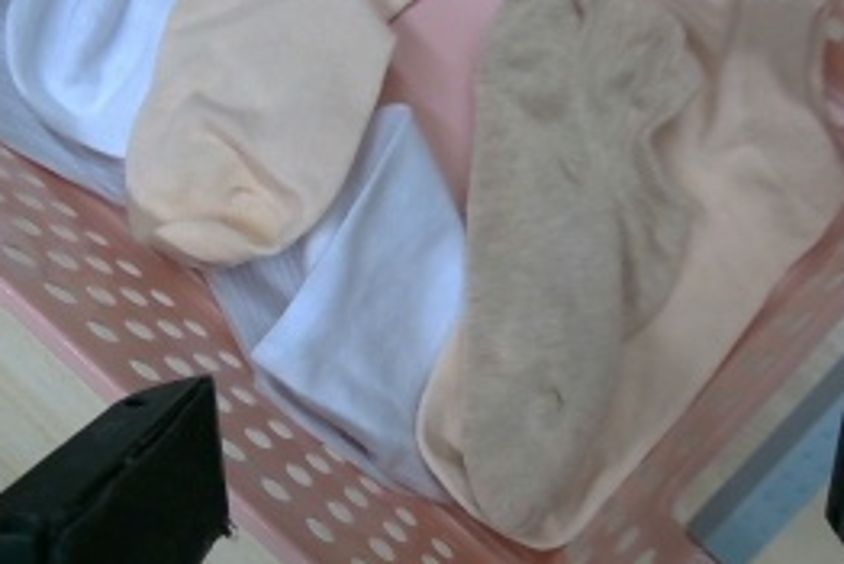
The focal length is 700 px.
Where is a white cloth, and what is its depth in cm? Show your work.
Position in the image: (339, 307)
Edges: (263, 376), (462, 276)
Size in the image = √((462 − 263)² + (376 − 276)²) = 223 px
Actual size ≈ 7.0 cm
Distance = focal length × actual size / size in the image = 700 × 7.0 / 223 = 22.0 cm
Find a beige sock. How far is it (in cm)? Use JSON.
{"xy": [275, 53], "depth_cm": 21.8}
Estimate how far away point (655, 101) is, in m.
0.217
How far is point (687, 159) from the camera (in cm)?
22.2
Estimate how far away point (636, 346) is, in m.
0.224
